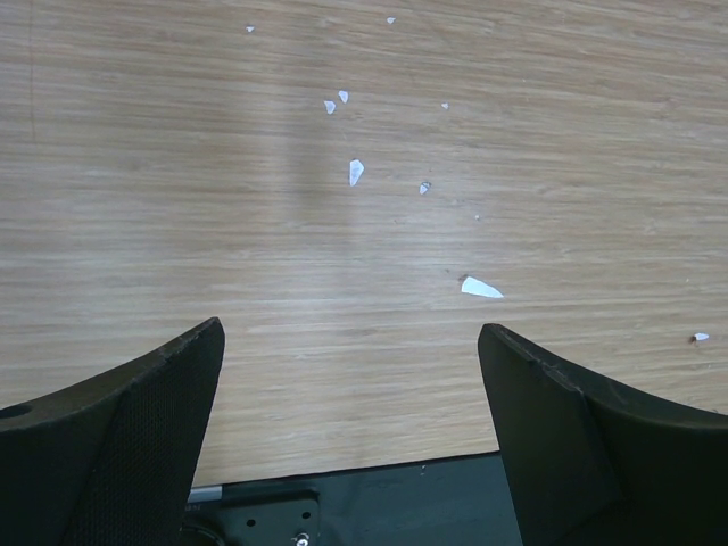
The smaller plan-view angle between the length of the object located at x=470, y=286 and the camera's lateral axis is 13°.
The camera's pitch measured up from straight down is 21°.
